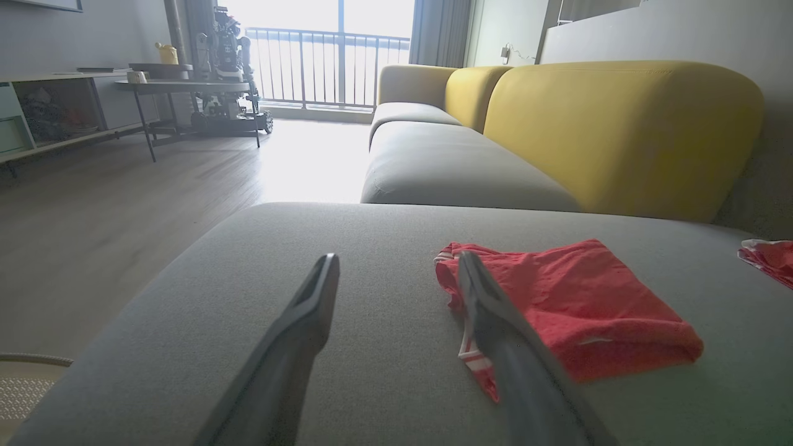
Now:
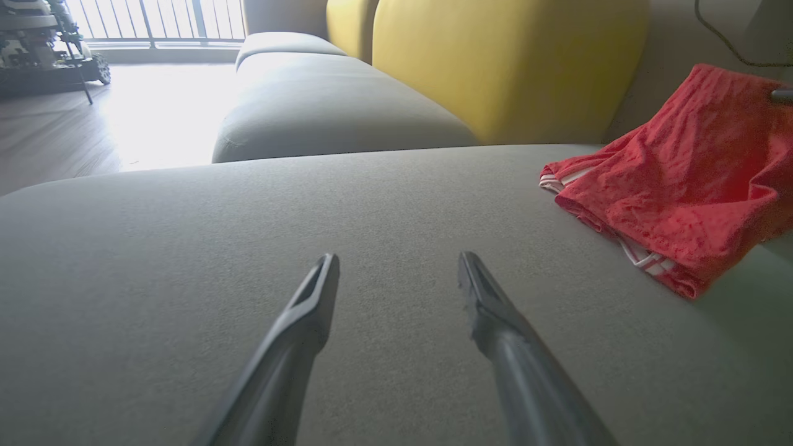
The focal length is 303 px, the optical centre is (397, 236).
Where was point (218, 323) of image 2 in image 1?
[408, 293]
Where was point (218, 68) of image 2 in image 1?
[351, 127]
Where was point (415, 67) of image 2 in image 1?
[525, 140]
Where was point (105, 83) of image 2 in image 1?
[268, 132]
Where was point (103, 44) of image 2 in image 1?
[270, 103]
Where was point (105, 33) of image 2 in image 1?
[272, 95]
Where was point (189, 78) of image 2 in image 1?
[328, 134]
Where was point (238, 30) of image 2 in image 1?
[370, 98]
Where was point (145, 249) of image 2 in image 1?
[359, 249]
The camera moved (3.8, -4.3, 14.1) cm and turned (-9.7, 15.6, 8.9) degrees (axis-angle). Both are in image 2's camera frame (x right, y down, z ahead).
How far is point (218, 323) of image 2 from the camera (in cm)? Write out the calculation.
Match in image 1: (408, 293)
Lens distortion: small
With the camera's turn undone = (408, 293) rotated by (9.7, -15.6, -8.9) degrees = (330, 246)
Disparity in x = 330 - 218 = 112 px
Pixels from centre = 330 - 397 = -67 px
Depth = (focal length * move right - pixels from centre * move ahead) / disparity = (303 * 3.8 - (-67) * 14.1) / 112 = (1151.4 - (-944.7)) / 112 = 2096.1 / 112 = 18.7 cm
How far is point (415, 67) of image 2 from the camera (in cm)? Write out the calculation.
Match in image 1: (525, 140)
Lens distortion: small
With the camera's turn undone = (525, 140) rotated by (9.7, -15.6, -8.9) degrees = (422, 76)
Disparity in y = 76 - 67 = 9 px, too small to triangulate
Depth: about 103.2 cm
